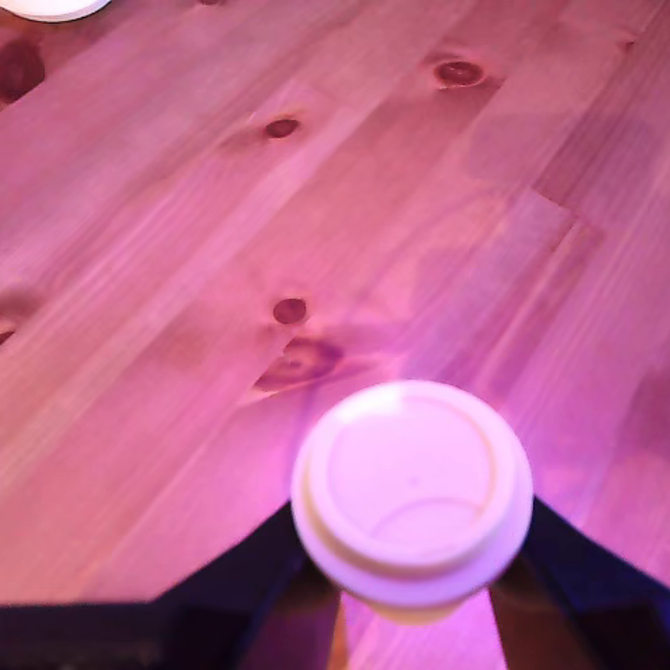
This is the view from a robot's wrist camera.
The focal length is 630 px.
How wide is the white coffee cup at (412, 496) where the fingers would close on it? Just about 3.2 cm.
